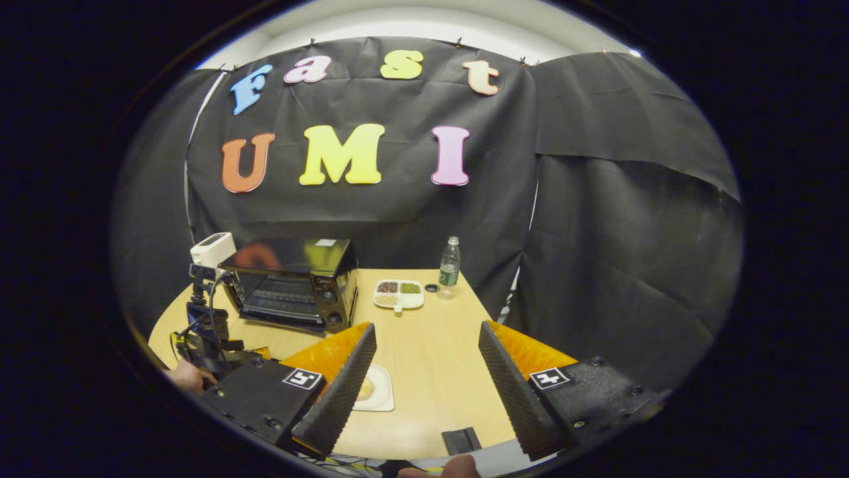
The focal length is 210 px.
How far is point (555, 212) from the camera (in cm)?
84.1
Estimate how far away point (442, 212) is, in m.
0.92
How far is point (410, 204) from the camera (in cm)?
87.6
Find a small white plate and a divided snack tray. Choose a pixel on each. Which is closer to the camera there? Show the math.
Small white plate: pixel (379, 402), depth ≈ 28.2 cm
Divided snack tray: pixel (399, 291), depth ≈ 64.3 cm
Comparison: 28.2 < 64.3
Closer to the camera: small white plate
